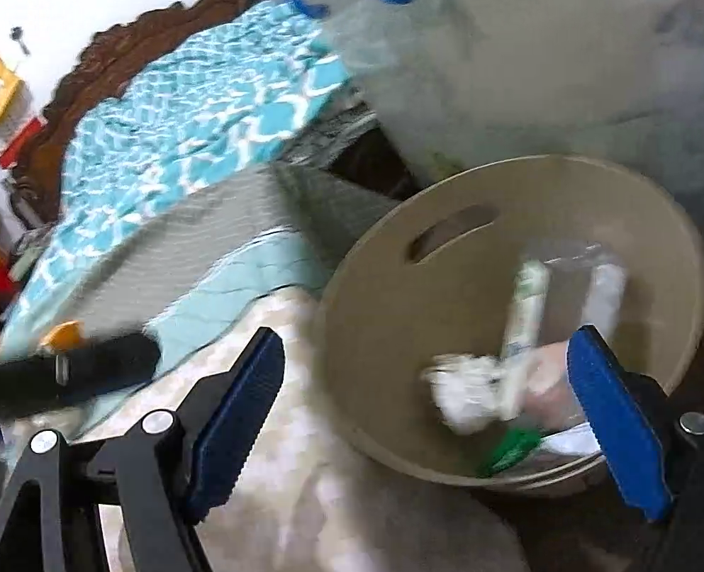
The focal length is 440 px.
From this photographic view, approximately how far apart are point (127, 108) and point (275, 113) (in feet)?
5.505

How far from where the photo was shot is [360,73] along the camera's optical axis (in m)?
0.426

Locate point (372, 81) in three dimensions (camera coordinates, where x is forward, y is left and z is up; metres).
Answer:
(0.415, -0.017, 0.209)

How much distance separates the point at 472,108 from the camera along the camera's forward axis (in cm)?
29.4

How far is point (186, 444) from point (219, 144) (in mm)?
675

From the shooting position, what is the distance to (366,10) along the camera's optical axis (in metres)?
0.306

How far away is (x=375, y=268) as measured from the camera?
302 millimetres

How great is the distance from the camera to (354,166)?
0.574 m

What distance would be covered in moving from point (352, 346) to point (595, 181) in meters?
0.183

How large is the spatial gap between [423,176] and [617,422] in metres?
0.467

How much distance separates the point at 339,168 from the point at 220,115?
1.349 feet

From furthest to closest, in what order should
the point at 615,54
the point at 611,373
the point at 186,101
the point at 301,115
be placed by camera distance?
1. the point at 186,101
2. the point at 301,115
3. the point at 615,54
4. the point at 611,373

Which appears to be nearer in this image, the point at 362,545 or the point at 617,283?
the point at 362,545

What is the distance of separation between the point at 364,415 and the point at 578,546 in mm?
218

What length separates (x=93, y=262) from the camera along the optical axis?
0.595 meters

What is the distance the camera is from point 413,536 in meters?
0.176

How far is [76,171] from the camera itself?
1.716m

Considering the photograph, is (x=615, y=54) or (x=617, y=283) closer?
(x=615, y=54)

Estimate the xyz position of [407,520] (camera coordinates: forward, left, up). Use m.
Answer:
(0.181, -0.021, -0.110)

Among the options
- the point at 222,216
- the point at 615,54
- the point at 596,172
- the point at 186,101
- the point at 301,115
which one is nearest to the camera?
the point at 615,54

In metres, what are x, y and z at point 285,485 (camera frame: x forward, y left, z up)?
(0.182, 0.033, -0.090)

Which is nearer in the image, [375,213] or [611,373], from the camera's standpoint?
[611,373]

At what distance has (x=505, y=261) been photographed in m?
0.318
